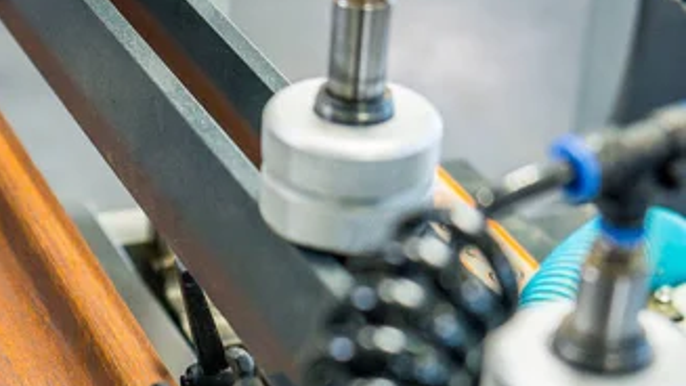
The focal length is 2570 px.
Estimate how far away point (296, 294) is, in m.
0.976
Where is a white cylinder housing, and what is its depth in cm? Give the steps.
Location: (345, 170)
Edges: (261, 185), (439, 154)
Size in the image = √((439 − 261)² + (185 − 154)²) = 181 px
Physical size ≈ 6.8 cm
Distance = focal length × physical size / size in the image = 2570 × 6.8 / 181 = 96.6 cm
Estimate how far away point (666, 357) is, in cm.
82.9
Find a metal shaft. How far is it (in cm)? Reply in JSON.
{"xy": [357, 55], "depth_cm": 95.7}
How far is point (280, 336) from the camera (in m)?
0.994
